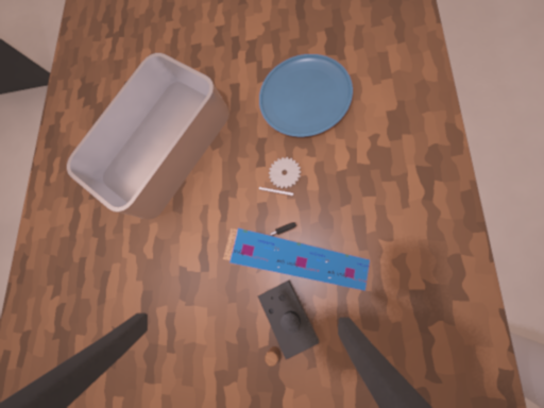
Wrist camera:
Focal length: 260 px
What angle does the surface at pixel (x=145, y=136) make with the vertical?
90°
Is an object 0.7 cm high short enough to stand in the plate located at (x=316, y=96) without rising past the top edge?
Yes
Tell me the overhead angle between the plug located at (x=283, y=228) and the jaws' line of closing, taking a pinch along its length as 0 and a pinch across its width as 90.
22°
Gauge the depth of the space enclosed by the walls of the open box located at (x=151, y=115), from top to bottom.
7.2 cm
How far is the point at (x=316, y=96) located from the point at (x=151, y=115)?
34.4 cm
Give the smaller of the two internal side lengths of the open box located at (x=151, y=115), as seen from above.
15.9 cm
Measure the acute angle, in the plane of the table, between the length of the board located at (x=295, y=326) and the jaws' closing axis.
62°
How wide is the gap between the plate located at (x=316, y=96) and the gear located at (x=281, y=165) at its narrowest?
4.0 cm
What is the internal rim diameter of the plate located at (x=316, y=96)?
16.3 cm
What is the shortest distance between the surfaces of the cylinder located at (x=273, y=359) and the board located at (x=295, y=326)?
0.7 cm
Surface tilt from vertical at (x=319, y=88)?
90°
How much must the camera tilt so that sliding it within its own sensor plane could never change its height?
17°
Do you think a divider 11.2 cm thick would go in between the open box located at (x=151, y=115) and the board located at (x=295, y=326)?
Yes
